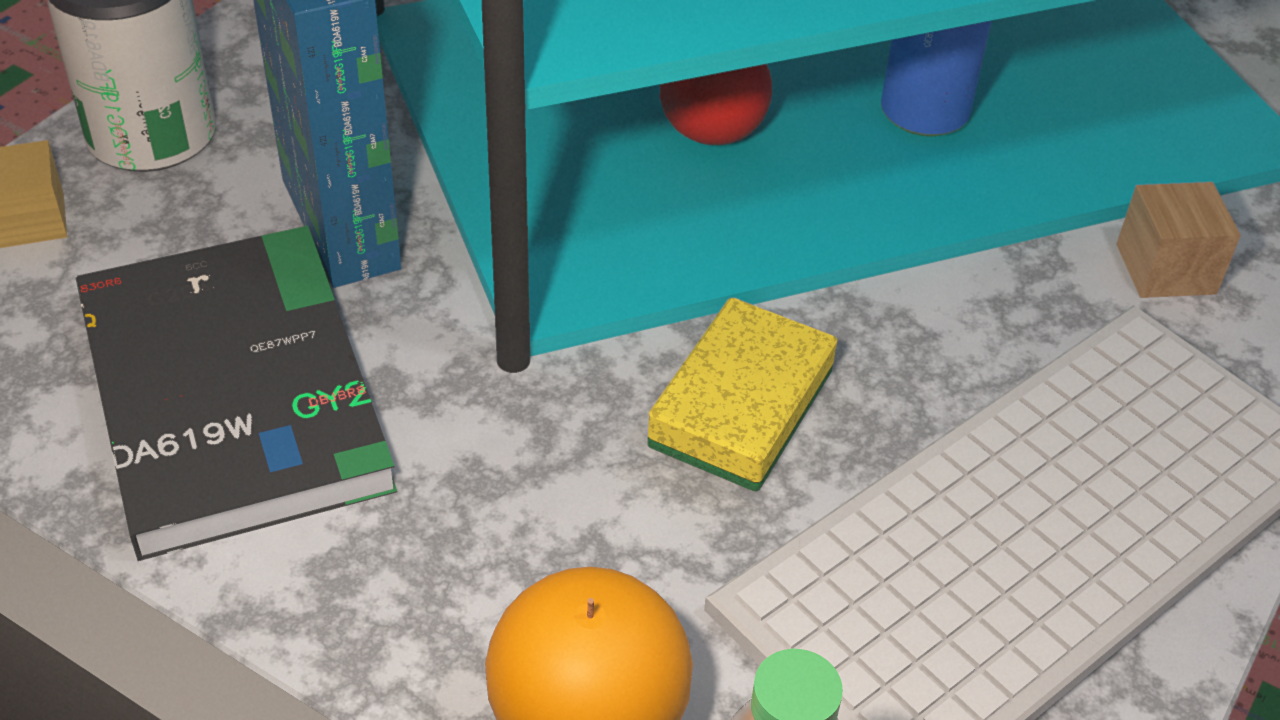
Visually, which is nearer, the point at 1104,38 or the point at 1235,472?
the point at 1235,472

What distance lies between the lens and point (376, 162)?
0.81 metres

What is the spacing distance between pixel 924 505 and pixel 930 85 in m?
0.28

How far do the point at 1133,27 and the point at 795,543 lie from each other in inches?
19.03

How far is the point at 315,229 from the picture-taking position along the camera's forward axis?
0.86 m

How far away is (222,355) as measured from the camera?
79.9 centimetres

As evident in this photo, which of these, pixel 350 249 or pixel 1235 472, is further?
pixel 350 249

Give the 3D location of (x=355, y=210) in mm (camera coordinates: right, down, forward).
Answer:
(-145, -76, 831)

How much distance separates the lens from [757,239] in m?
0.88

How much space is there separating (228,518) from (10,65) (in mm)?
1872

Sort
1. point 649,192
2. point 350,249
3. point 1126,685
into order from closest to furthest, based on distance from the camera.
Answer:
1. point 1126,685
2. point 350,249
3. point 649,192

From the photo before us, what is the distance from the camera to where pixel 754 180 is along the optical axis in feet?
3.01

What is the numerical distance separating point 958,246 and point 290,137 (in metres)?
0.36

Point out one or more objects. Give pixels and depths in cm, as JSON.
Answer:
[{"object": "keyboard", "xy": [1024, 535], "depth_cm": 74.2}, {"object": "cube", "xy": [1177, 239], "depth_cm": 84.9}]

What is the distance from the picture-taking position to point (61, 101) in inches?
91.84

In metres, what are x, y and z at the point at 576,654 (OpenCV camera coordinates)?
(-0.024, 0.113, 0.622)

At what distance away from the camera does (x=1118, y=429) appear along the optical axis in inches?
31.07

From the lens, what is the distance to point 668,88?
2.983ft
